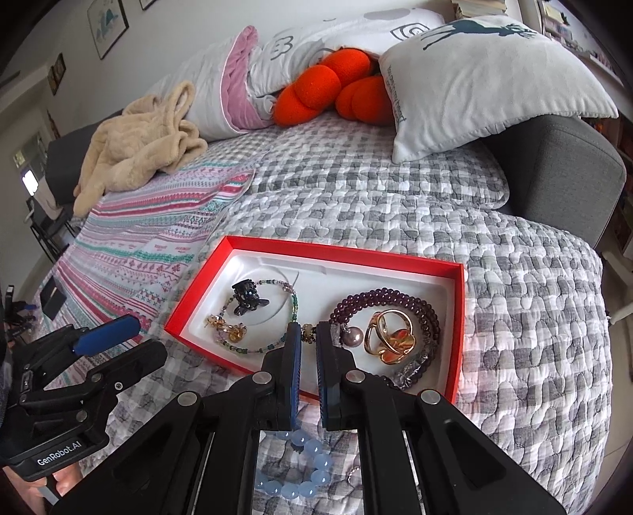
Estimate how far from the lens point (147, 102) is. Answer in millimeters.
722
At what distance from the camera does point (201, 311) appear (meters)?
0.169
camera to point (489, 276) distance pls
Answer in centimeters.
17.3
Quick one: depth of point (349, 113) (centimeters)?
51.1
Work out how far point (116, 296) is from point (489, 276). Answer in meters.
0.562
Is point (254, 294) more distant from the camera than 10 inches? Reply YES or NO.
NO
